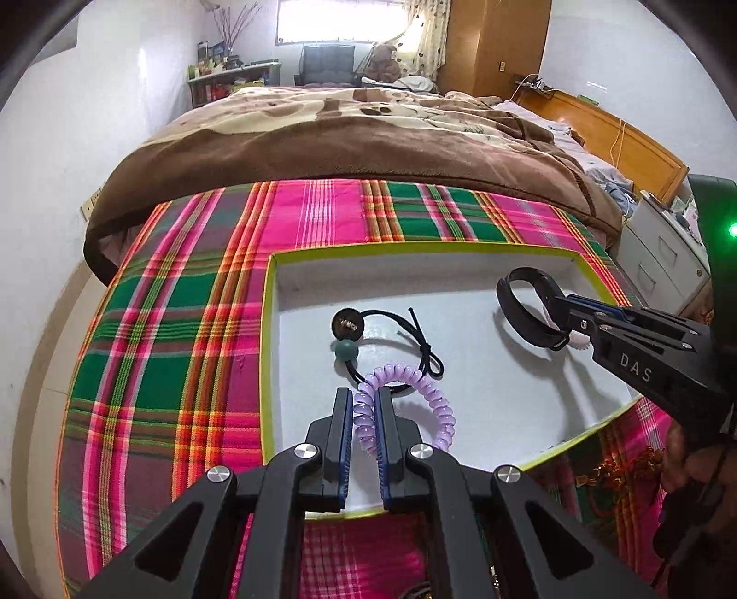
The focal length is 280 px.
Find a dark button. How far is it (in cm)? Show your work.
Pixel: (346, 325)
Endpoints: (331, 322), (364, 325)
Size in pixels = √((364 − 331)² + (325 − 322)²) = 33 px
Actual size ≈ 1.9 cm
Distance from the camera = focal length × actual size ÷ size in pixels = 280 × 1.9 ÷ 33 = 16.1 cm
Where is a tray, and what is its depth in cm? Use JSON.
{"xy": [523, 402], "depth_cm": 15.3}
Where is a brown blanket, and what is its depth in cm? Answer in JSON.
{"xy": [262, 134], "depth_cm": 52.3}
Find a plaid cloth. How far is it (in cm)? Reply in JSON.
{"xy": [162, 406], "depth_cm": 13.2}
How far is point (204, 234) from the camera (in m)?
0.230
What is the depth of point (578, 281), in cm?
21.9
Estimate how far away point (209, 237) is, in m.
0.227
